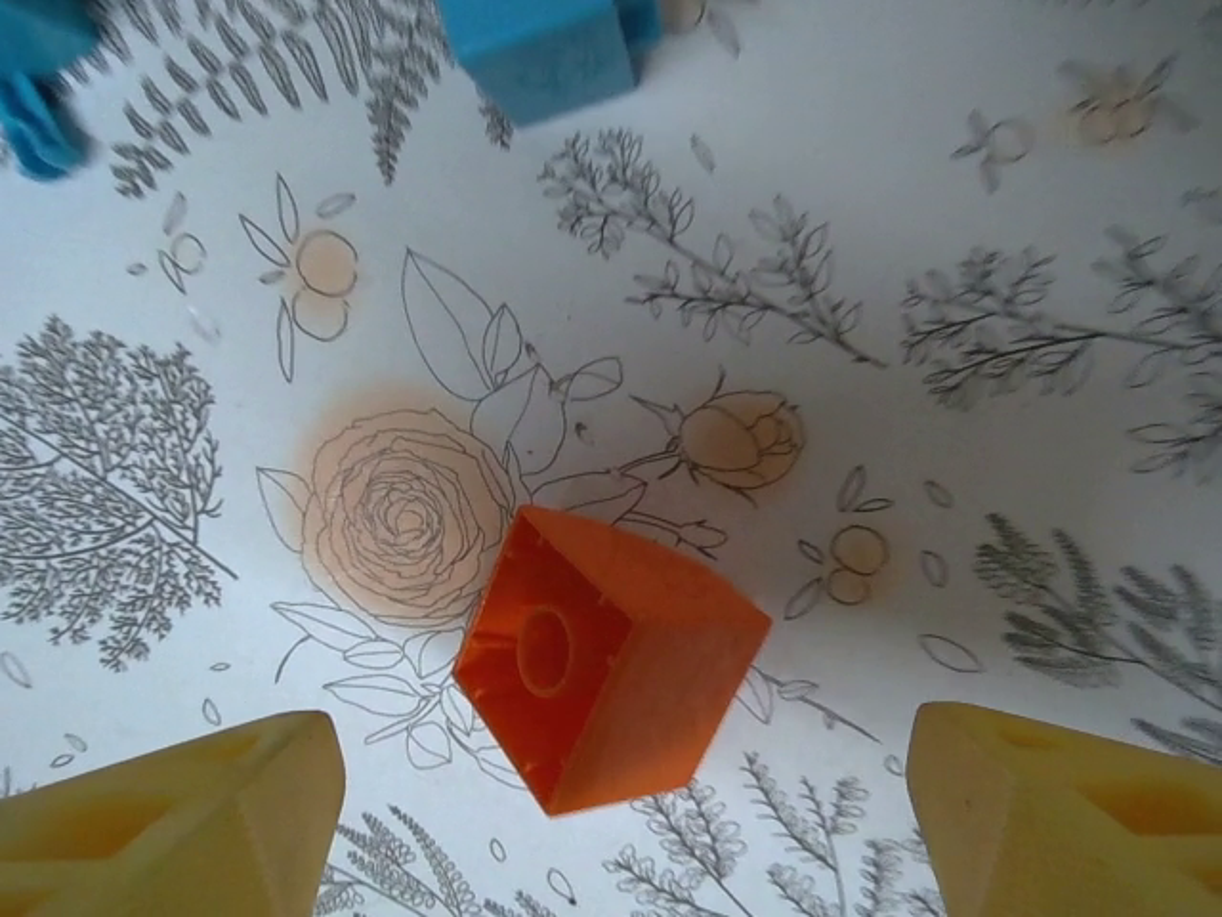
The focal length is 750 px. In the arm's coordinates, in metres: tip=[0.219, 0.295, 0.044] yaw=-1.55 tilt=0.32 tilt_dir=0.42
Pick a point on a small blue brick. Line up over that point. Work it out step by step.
Small blue brick: pixel (545, 58)
Where the gripper would land: (629, 727)
Offset right in the image ≈ -0.009 m
Offset up in the image ≈ 0.084 m
Image right, in the arm's axes = (cos(yaw), sin(yaw)) = (cos(-1.55), sin(-1.55)) = (0.021, -1.000)
Image up, in the arm's axes = (-sin(yaw), cos(yaw)) = (1.000, 0.021)
Move = offset right × image right + offset up × image up = -0.009 × (0.021, -1.000) + 0.084 × (1.000, 0.021) = (0.084, 0.011) m
Target = tip + move = (0.219, 0.295) + (0.084, 0.011) = (0.303, 0.306) m
Length of the move = √(0.084² + 0.011²) = 0.085 m
Lined up before moving (within 0.02 m)? 0.085 ≥ 0.02, so no
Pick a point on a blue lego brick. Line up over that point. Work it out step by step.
Blue lego brick: pixel (44, 33)
Where the gripper would land: (629, 727)
Offset right in the image ≈ -0.089 m
Offset up in the image ≈ 0.098 m
Image right, in the arm's axes = (cos(yaw), sin(yaw)) = (cos(-1.55), sin(-1.55)) = (0.021, -1.000)
Image up, in the arm's axes = (-sin(yaw), cos(yaw)) = (1.000, 0.021)
Move = offset right × image right + offset up × image up = -0.089 × (0.021, -1.000) + 0.098 × (1.000, 0.021) = (0.096, 0.091) m
Target = tip + move = (0.219, 0.295) + (0.096, 0.091) = (0.315, 0.386) m
Length of the move = √(0.096² + 0.091²) = 0.132 m
Lined up before moving (within 0.02 m)? 0.132 ≥ 0.02, so no
